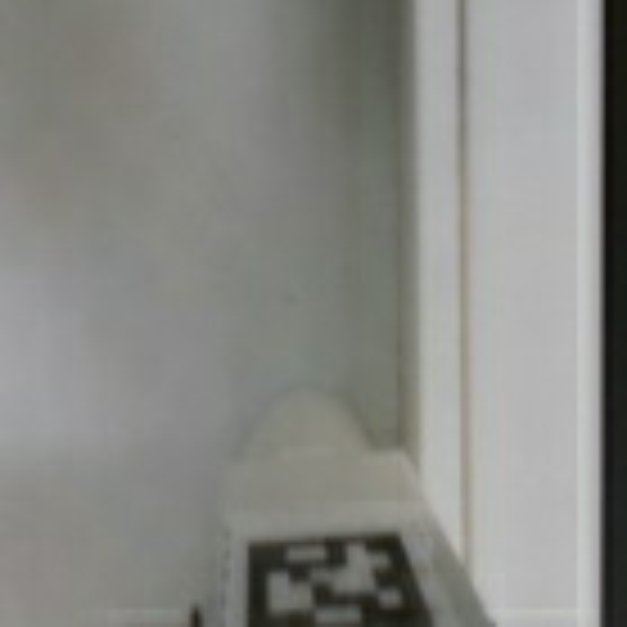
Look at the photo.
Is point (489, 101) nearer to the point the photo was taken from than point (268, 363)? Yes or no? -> Yes.
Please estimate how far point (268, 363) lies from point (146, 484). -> Just about 2.9 cm.
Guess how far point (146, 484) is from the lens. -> Somewhere near 14.8 cm.
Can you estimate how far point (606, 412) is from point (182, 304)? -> Best guess: 8.7 cm.
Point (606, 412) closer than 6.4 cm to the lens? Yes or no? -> No.
